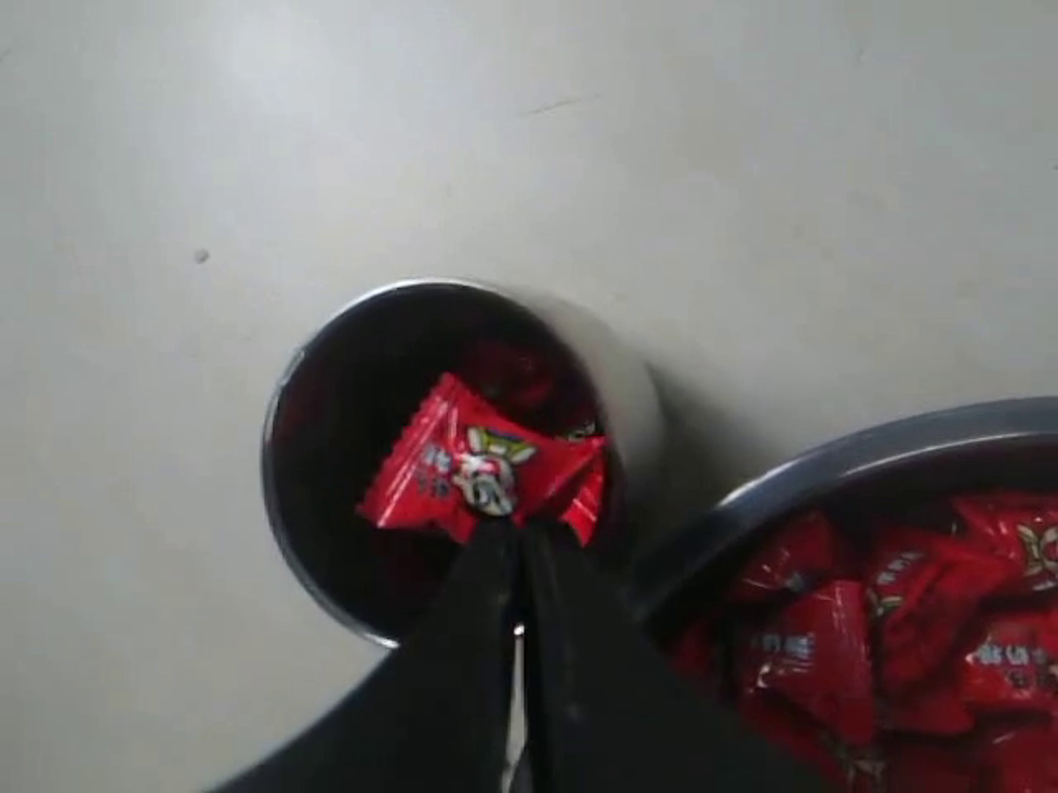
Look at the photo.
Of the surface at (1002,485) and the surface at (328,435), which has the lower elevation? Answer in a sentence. It's the surface at (1002,485).
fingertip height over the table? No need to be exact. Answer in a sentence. The tips are 92 mm up.
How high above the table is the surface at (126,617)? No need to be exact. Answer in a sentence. Its height is 0 mm.
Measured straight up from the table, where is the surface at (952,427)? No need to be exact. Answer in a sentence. Its height is 37 mm.
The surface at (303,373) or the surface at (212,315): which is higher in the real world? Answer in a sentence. The surface at (303,373) is higher.
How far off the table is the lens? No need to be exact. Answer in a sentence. The camera is at 209 mm.
